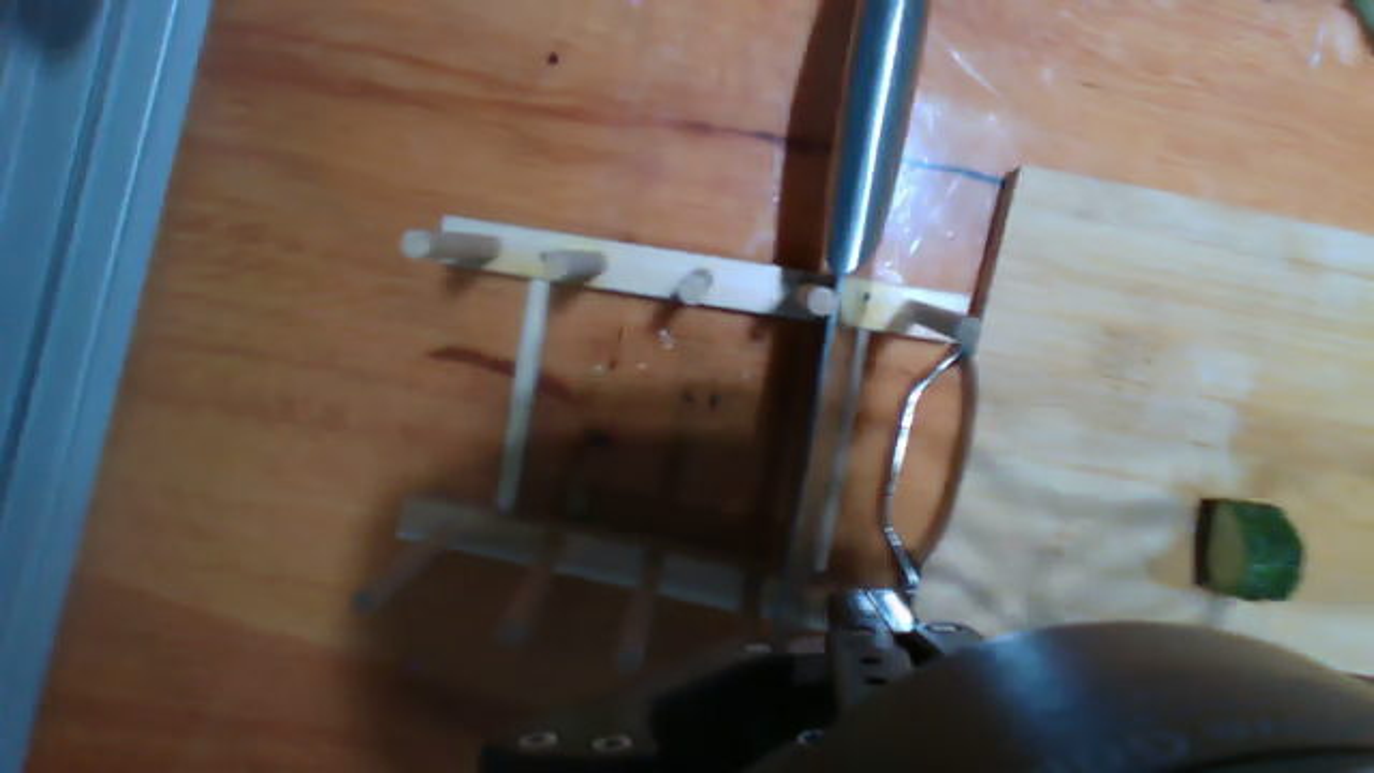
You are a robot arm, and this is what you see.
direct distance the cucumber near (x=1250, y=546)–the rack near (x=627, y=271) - 25.7 cm
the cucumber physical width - 4.2 cm
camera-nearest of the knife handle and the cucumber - The knife handle
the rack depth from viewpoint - 38.7 cm
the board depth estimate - 38.6 cm
